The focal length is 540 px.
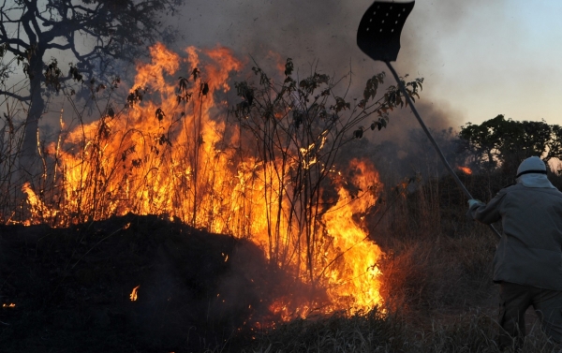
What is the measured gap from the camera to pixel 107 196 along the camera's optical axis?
6258 millimetres

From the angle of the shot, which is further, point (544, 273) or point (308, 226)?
point (308, 226)

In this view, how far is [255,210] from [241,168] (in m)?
0.55

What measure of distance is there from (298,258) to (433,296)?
1623mm

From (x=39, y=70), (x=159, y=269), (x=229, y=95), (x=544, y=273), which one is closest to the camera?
(x=544, y=273)

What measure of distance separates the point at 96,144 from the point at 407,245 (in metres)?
4.44

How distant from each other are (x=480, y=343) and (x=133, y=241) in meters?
3.32

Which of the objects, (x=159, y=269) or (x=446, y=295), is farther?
(x=446, y=295)

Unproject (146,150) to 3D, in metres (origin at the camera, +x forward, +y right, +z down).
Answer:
(7.48, -1.87, -0.36)

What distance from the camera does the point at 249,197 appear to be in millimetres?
6641

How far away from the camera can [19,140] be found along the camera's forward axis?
5629 millimetres

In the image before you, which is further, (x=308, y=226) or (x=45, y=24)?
(x=45, y=24)

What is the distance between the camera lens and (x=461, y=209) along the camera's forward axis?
39.1ft

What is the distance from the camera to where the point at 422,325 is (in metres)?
5.21

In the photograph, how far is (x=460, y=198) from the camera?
12703 millimetres

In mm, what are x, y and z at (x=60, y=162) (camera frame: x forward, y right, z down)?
(6672, -2733, -174)

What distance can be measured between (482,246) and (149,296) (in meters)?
5.55

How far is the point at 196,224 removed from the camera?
255 inches

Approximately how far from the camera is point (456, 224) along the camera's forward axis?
35.1 ft

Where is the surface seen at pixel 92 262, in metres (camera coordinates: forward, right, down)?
(4.98, -1.74, 0.80)

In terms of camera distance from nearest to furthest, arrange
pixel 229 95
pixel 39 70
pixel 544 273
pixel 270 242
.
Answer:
1. pixel 544 273
2. pixel 270 242
3. pixel 229 95
4. pixel 39 70

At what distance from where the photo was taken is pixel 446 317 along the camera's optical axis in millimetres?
5648

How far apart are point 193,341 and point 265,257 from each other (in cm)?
169
